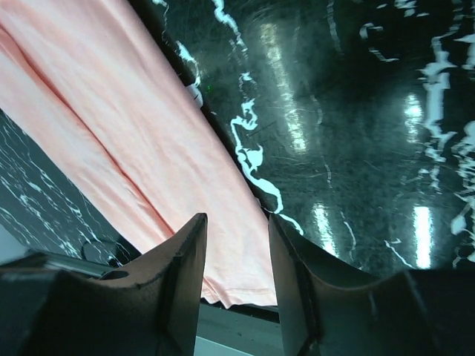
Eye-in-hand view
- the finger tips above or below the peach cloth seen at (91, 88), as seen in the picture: below
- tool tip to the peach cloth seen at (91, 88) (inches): 7
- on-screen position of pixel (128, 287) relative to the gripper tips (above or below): below
